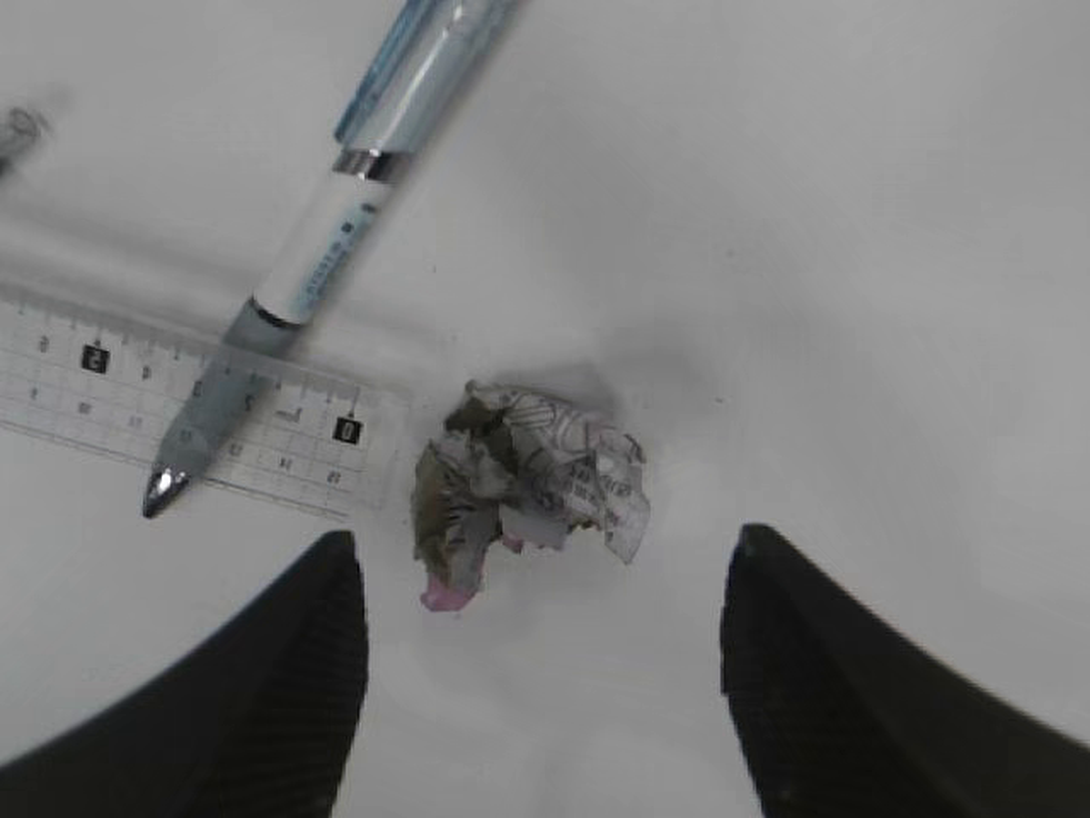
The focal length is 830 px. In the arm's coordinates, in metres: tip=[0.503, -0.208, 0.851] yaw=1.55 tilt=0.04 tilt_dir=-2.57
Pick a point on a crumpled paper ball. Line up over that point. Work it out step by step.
Crumpled paper ball: pixel (528, 484)
Spot straight below the gripper: (541, 394)
Gap right in the image ≈ -0.003 m
Gap up in the image ≈ -0.015 m
Image right, in the arm's axes = (cos(yaw), sin(yaw)) = (cos(1.55), sin(1.55)) = (0.021, 1.000)
Image up, in the arm's axes = (-sin(yaw), cos(yaw)) = (-1.000, 0.021)
Move = gap right · image right + gap up · image up = -0.003 · (0.021, 1.000) + (-0.015) · (-1.000, 0.021) = (0.015, -0.003) m
New position = tip + move = (0.503, -0.208) + (0.015, -0.003) = (0.518, -0.211) m
Distance to move = √(0.015² + (-0.003)²) = 0.015 m
Lined up before the move (within 0.02 m)? 0.015 < 0.02, so yes
